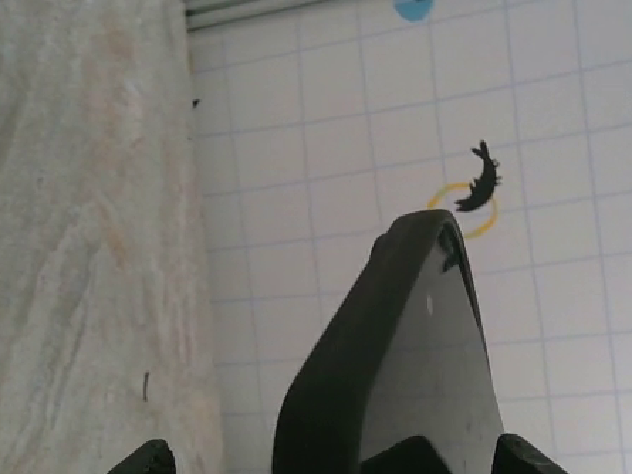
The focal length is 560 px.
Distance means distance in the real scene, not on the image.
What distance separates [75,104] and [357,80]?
0.354 metres

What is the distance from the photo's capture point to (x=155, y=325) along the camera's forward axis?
20.16 inches

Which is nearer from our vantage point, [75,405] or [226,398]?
[75,405]

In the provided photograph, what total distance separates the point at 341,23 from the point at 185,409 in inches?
19.16

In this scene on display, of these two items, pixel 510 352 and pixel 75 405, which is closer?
pixel 75 405

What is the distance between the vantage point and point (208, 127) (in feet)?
2.396

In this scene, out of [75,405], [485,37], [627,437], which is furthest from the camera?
[485,37]

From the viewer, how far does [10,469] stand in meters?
0.325

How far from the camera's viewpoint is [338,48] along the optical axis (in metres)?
0.698

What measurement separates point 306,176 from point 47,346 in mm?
395

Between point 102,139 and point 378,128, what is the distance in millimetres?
332

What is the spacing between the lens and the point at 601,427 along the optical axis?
0.600 metres

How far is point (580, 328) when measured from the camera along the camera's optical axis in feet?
2.012

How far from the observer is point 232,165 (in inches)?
28.30

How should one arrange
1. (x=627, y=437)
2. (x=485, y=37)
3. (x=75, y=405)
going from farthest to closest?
(x=485, y=37)
(x=627, y=437)
(x=75, y=405)

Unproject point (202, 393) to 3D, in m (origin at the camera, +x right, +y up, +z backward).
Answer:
(-0.120, -0.167, -0.583)

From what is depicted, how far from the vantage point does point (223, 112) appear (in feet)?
2.384

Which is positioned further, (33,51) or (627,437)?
(627,437)

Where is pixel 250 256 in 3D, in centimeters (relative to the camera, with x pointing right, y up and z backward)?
(-8.2, -2.5, -70.4)

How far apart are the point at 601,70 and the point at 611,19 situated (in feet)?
0.189

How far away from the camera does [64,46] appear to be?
1.440 ft

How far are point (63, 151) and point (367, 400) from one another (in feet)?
1.326

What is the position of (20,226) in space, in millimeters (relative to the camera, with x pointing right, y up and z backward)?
(-192, 7, -364)
